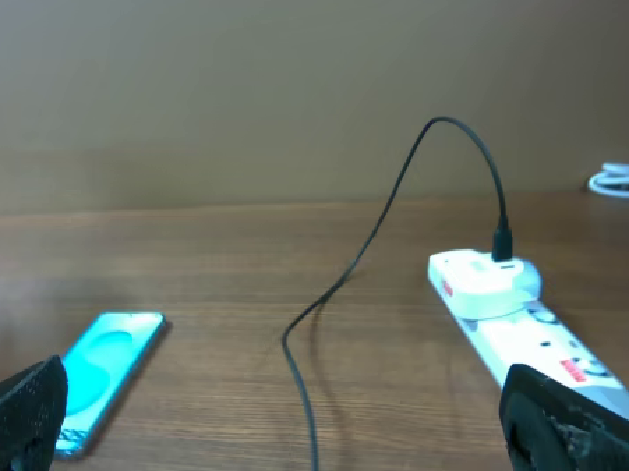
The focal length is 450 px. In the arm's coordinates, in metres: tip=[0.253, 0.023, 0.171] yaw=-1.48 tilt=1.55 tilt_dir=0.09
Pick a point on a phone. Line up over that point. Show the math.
Phone: pixel (108, 353)
Spot straight below the gripper: below the picture
Gap right in the picture: about -0.163 m
Gap up in the picture: about 0.220 m
Picture right, in the arm's axes = (cos(yaw), sin(yaw)) = (cos(-1.48), sin(-1.48)) = (0.091, -0.996)
Picture up, in the arm's axes = (-sin(yaw), cos(yaw)) = (0.996, 0.091)
Move = gap right * picture right + gap up * picture up = -0.163 * (0.091, -0.996) + 0.220 * (0.996, 0.091) = (0.204, 0.182) m
New position = tip + move = (0.253, 0.023) + (0.204, 0.182) = (0.457, 0.205) m
Length of the move = sqrt(0.204^2 + 0.182^2) = 0.273 m
Already lined up (within 0.02 m)? 0.273 >= 0.02, so no
